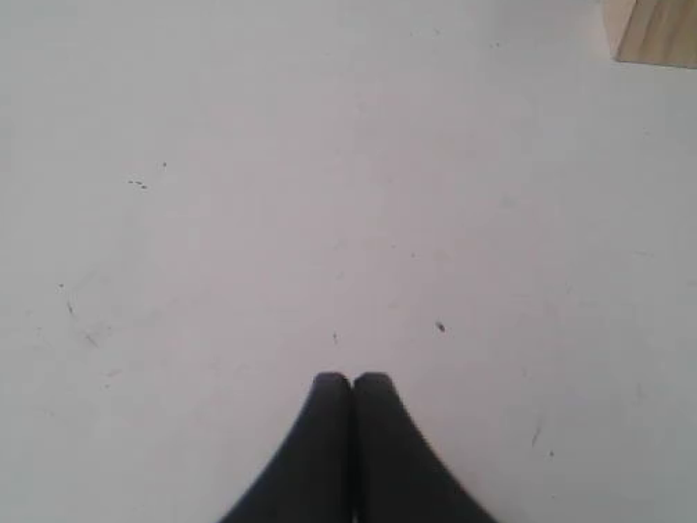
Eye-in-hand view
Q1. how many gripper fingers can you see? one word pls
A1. Two

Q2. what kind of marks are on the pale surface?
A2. It has small dark specks and short scuff marks scattered across it.

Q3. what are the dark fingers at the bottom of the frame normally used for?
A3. gripping and picking up objects

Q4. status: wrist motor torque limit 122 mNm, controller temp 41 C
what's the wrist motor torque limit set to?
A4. 122 mNm

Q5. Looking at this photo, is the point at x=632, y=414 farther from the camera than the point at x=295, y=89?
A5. no

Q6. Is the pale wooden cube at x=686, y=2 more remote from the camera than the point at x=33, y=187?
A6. yes

